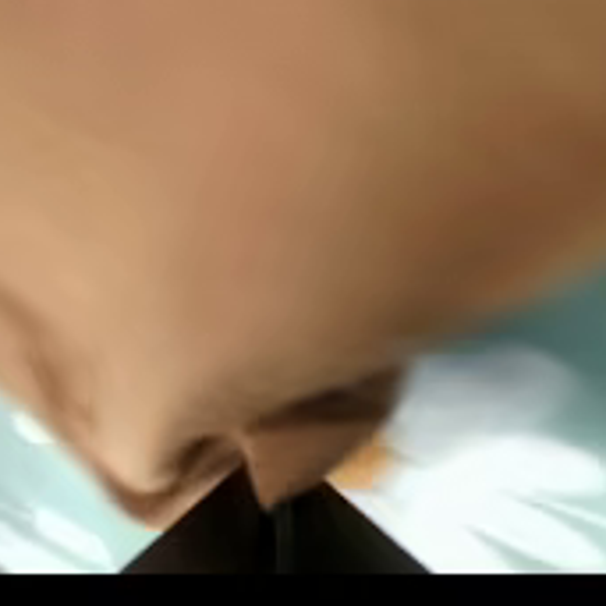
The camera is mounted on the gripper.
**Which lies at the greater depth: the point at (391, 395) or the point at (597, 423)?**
The point at (391, 395)

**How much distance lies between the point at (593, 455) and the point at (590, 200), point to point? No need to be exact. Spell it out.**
Five centimetres

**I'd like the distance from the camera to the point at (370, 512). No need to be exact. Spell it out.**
Nineteen centimetres

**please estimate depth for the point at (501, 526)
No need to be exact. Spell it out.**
Seventeen centimetres

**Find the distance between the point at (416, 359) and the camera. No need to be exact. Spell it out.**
Fifteen centimetres

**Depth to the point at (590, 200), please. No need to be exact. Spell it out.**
Twelve centimetres

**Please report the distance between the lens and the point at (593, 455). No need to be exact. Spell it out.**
Fourteen centimetres

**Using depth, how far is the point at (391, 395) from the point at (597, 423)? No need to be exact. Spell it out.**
Four centimetres

